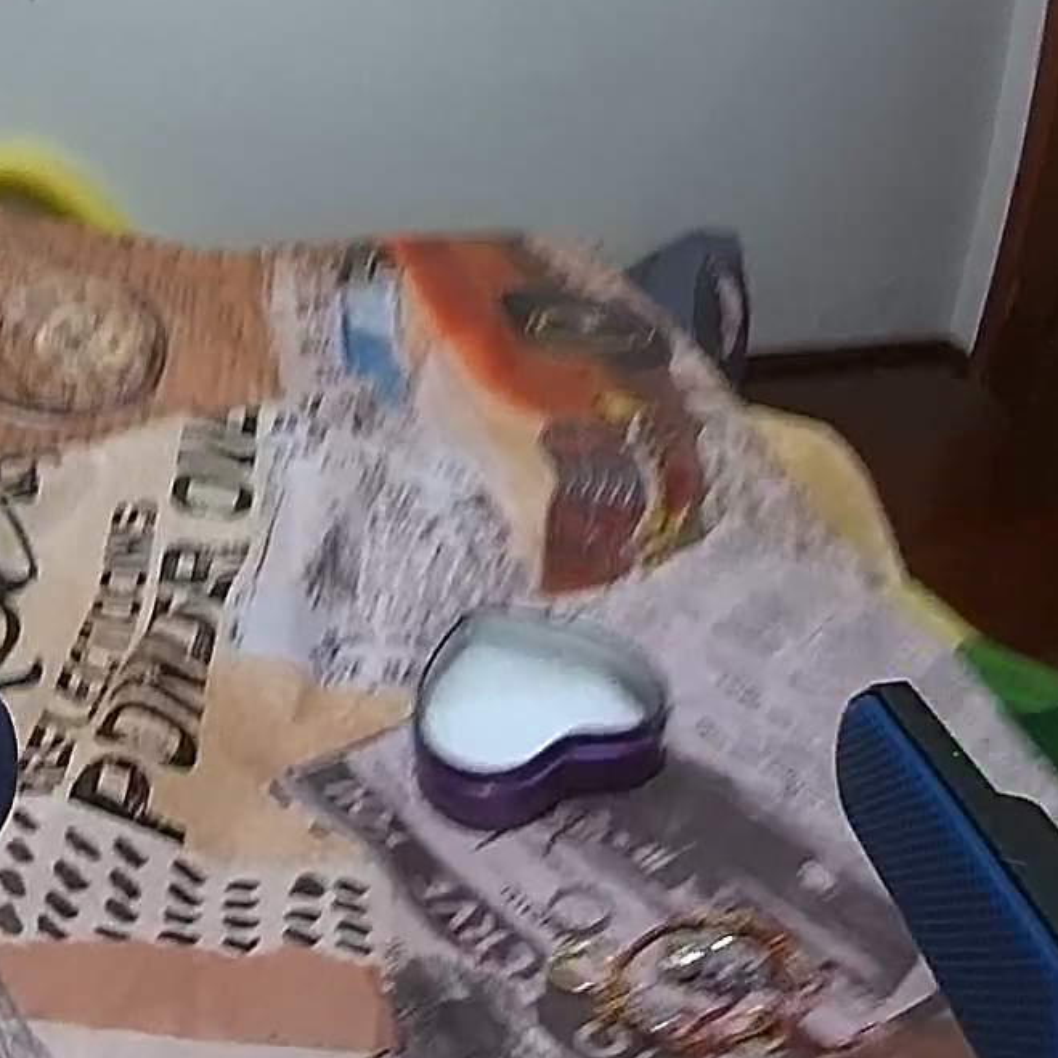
As the camera sees it, how much left or right, up or down, and forward or back does the open purple heart-shaped tin located at <538, 715> need to travel to get to the printed bed cover located at <185, 599>? Roughly is fine.
left by 15 cm, up by 3 cm, forward by 6 cm
In terms of width, is the open purple heart-shaped tin located at <538, 715> smaller than 6 cm?
no
